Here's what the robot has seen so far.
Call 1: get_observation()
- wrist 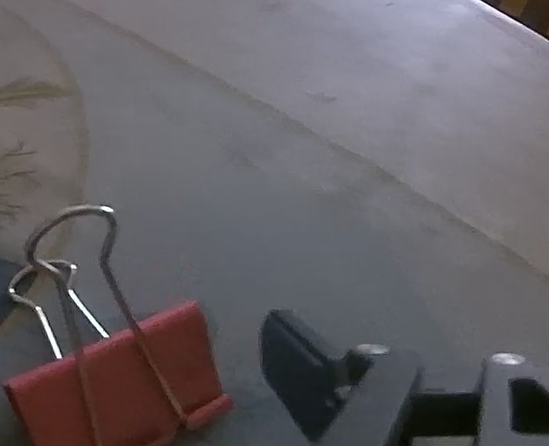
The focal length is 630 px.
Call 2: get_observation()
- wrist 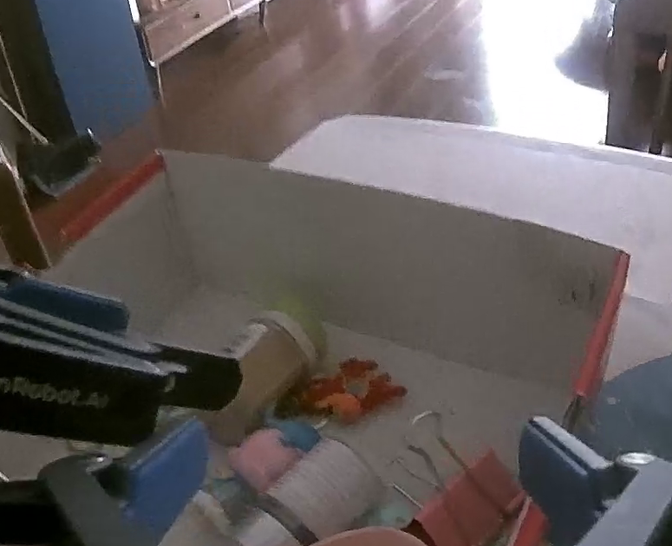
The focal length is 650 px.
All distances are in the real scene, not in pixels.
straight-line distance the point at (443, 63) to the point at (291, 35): 82.4 cm
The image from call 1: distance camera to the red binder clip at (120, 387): 14.0 cm
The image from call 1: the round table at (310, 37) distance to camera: 28.0 cm
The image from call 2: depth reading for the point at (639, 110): 201.0 cm
